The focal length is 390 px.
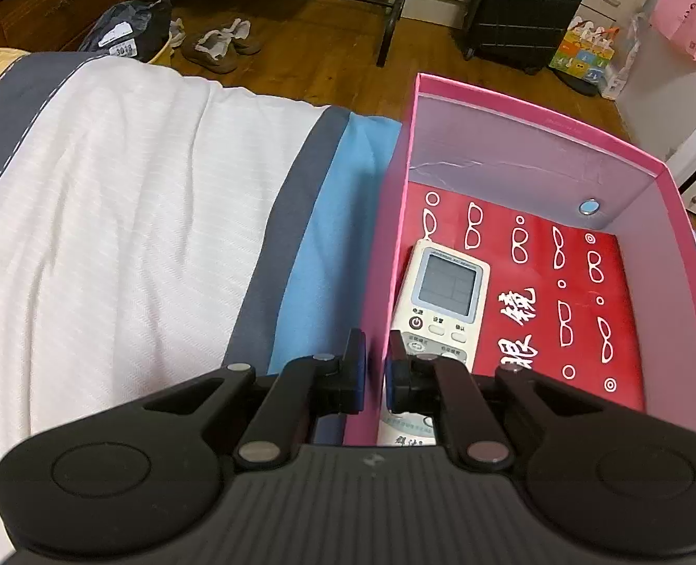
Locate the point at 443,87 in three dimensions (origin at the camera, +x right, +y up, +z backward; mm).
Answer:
(58, 120, -215)

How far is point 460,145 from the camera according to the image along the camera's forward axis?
0.824 ft

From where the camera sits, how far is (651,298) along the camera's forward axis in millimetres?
230

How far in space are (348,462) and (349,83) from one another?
1.124m

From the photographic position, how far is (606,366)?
230 millimetres

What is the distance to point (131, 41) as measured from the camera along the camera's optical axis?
567 mm

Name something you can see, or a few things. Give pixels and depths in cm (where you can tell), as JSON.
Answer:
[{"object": "red glasses case", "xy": [575, 302]}, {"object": "white remote", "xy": [445, 292], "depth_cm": 23.5}, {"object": "pink box", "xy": [680, 219], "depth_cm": 20.3}]

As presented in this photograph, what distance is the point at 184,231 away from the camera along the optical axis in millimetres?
263

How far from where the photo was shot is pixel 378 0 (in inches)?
43.98

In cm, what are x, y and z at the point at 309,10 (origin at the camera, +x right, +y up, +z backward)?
(-15.9, 99.1, -118.6)

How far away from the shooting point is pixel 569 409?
74 mm

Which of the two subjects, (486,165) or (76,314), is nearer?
(76,314)

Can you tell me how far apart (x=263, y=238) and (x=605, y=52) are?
5.434 feet

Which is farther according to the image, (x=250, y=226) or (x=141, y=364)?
(x=250, y=226)

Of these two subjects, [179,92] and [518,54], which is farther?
[518,54]

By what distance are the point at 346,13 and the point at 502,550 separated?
1.554 meters

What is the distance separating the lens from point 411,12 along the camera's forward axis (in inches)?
48.71

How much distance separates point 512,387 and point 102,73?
1.544 feet
